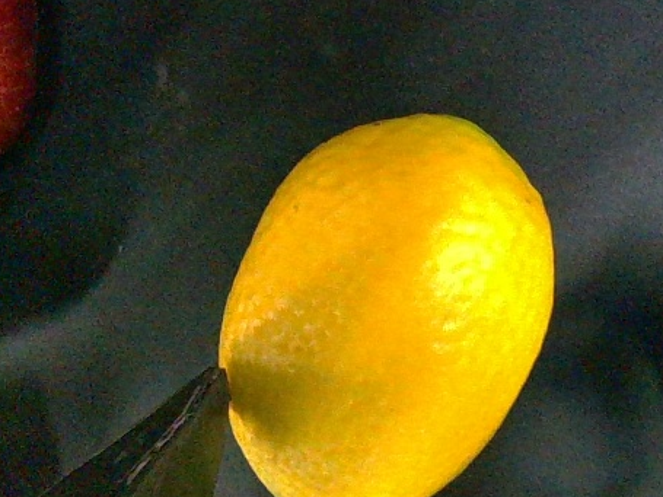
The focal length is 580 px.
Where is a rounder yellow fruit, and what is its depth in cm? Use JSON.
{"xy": [389, 305], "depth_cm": 8.6}
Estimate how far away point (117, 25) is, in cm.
15.1
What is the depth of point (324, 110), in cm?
14.1
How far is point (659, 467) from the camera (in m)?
0.131
